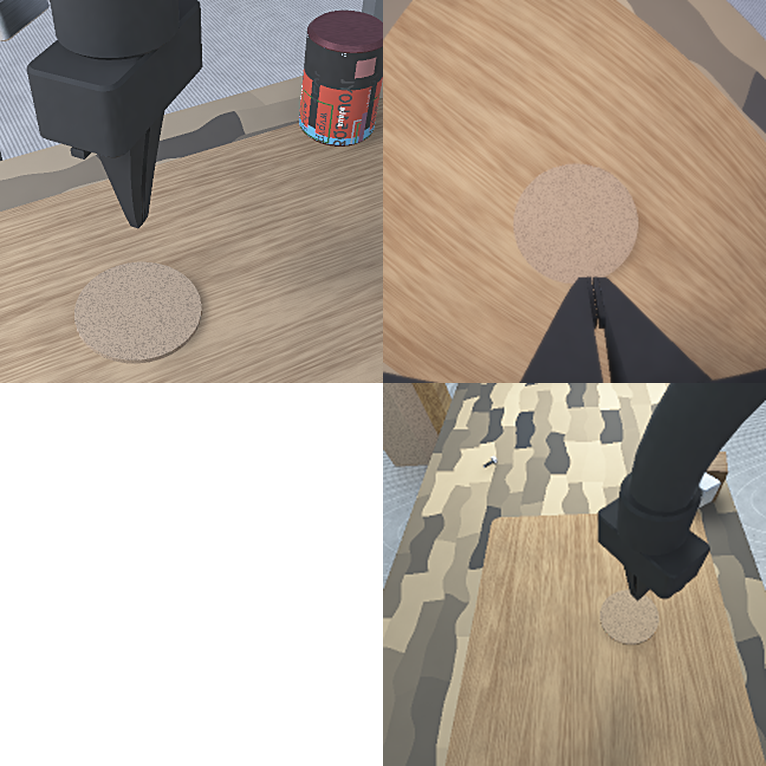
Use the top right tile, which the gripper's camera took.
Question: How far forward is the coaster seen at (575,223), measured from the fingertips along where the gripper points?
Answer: 8.5 centimetres from the fingertips.

